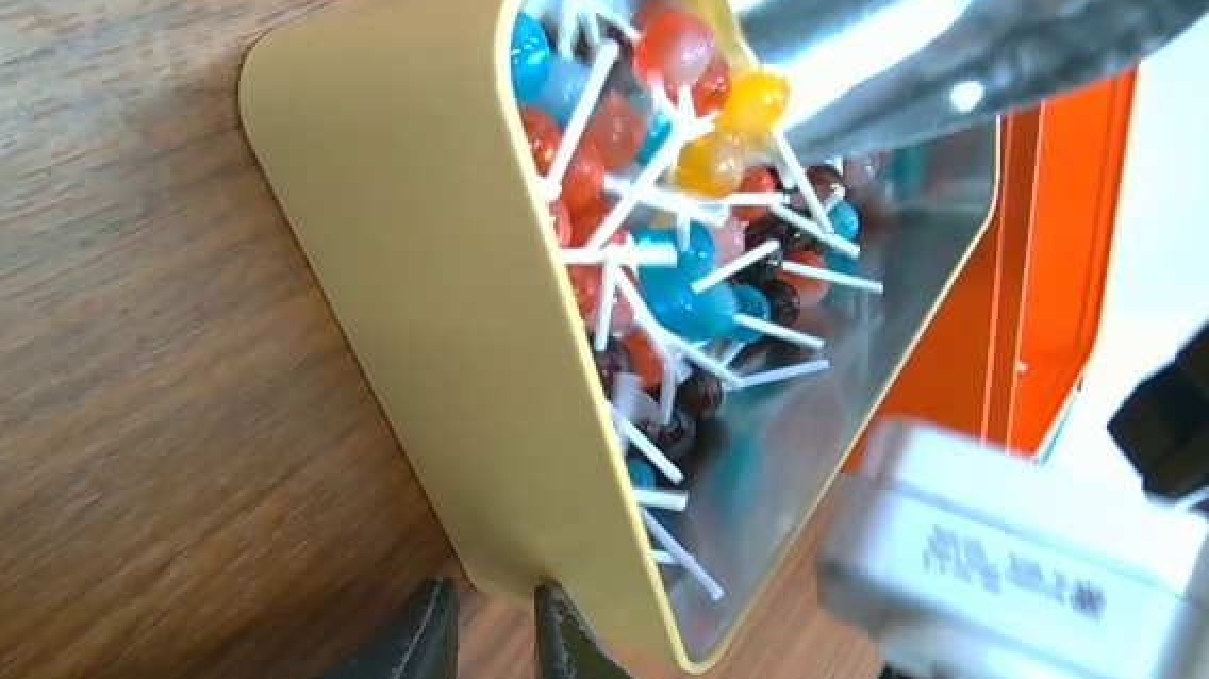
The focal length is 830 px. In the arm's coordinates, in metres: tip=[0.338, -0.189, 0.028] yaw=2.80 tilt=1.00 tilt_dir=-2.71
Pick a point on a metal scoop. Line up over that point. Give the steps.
Metal scoop: at (903, 45)
Spot straight below the gripper: (424, 573)
Offset right in the image: about 0.081 m
Offset up in the image: about 0.102 m
Image right, in the arm's axes = (cos(yaw), sin(yaw)) = (cos(2.80), sin(2.80)) = (-0.942, 0.335)
Image up, in the arm's axes = (-sin(yaw), cos(yaw)) = (-0.335, -0.942)
Move = offset right * image right + offset up * image up = 0.081 * (-0.942, 0.335) + 0.102 * (-0.335, -0.942) = (-0.110, -0.069) m
New position = tip + move = (0.338, -0.189) + (-0.110, -0.069) = (0.228, -0.258) m
Distance to move = sqrt((-0.110)^2 + (-0.069)^2) = 0.130 m
Already lined up (within 0.02 m)? 0.130 >= 0.02, so no
